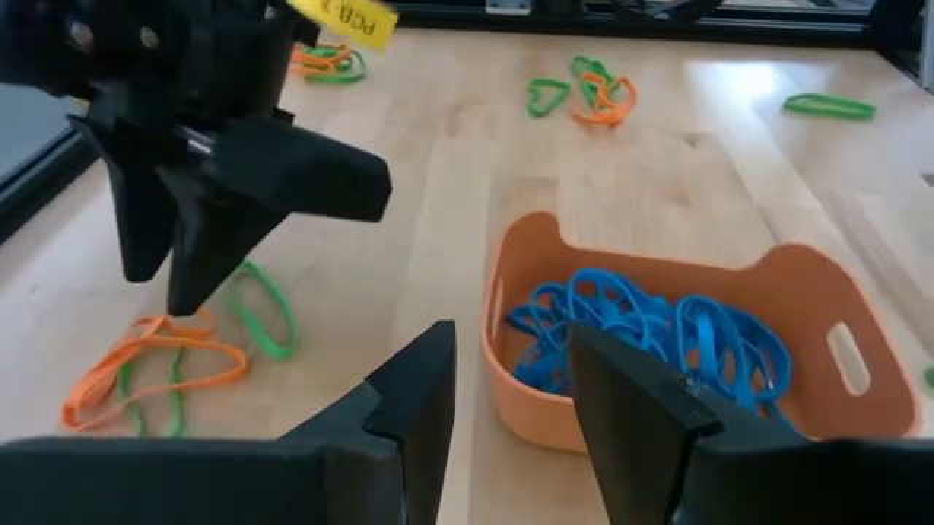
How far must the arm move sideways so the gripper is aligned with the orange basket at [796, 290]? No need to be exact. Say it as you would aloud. fourteen centimetres to the right
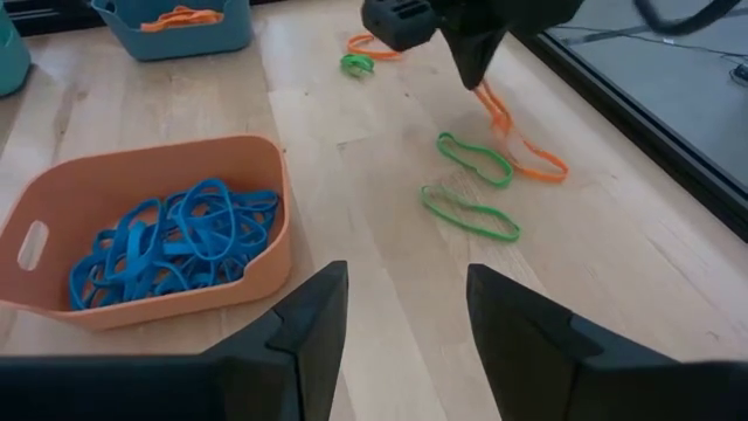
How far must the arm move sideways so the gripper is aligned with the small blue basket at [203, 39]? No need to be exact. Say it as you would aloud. twenty centimetres to the left
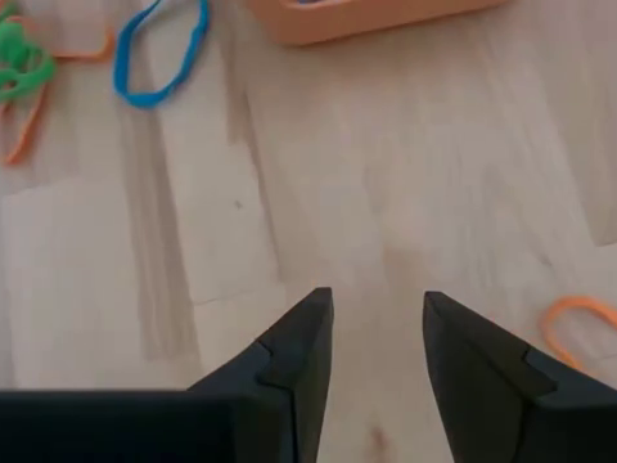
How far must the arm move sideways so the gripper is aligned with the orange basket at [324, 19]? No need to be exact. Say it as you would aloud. two centimetres to the left
